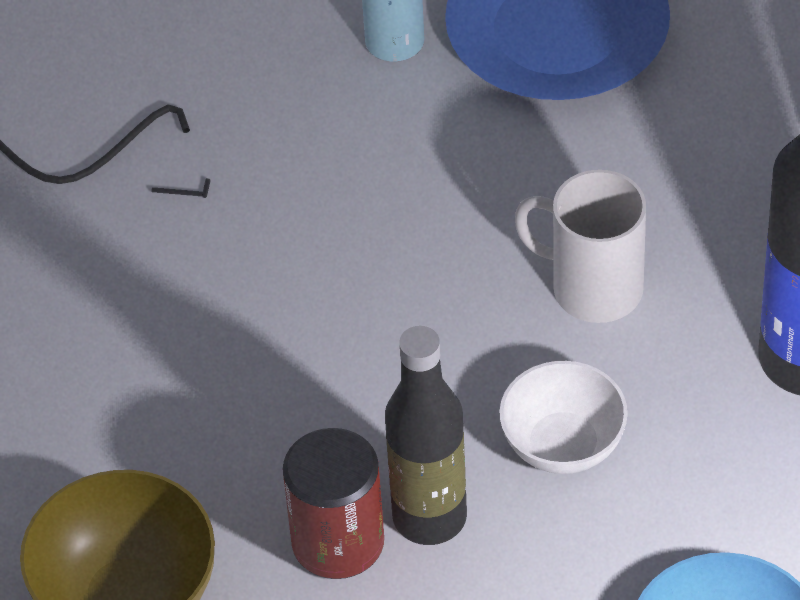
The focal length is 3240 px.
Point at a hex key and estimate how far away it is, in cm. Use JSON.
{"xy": [185, 192], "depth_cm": 279.5}
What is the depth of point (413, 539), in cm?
256.9
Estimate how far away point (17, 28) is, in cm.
292.4
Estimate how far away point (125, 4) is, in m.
2.937
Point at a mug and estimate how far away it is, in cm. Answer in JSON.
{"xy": [593, 244], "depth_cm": 261.4}
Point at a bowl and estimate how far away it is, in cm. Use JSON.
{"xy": [563, 416], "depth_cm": 263.5}
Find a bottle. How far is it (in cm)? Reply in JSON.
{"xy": [425, 445], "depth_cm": 246.0}
